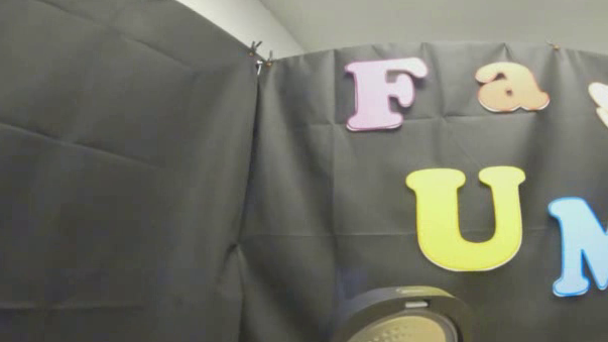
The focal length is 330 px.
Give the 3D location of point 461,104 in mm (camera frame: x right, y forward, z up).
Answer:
(517, 974, 276)

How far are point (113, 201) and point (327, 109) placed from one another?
77.7 cm

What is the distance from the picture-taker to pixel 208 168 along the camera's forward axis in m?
0.987

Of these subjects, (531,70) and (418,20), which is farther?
(418,20)

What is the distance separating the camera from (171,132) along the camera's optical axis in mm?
882

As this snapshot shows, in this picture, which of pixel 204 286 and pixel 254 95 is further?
pixel 254 95

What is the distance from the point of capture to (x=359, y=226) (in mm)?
906

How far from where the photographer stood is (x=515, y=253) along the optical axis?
2.340 ft

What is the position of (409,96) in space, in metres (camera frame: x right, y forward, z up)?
(0.356, 1.047, 0.305)

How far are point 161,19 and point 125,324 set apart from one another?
1.033 m

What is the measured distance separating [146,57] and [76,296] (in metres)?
0.754

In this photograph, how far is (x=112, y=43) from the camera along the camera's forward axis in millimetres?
724

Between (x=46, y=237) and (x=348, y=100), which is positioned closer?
(x=46, y=237)

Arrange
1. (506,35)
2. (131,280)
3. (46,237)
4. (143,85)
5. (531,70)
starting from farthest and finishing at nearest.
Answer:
(506,35) → (531,70) → (143,85) → (131,280) → (46,237)

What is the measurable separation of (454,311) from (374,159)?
679 mm

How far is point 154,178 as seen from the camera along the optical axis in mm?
797

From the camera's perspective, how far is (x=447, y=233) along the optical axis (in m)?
0.801

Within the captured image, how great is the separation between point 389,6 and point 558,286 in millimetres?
2694

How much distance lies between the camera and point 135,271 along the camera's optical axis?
66.5cm

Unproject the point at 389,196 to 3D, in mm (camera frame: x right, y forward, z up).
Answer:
(251, 916, -80)

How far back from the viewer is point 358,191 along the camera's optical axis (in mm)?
956

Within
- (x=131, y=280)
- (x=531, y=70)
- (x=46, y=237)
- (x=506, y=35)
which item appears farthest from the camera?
(x=506, y=35)

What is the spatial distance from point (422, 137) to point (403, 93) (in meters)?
0.213
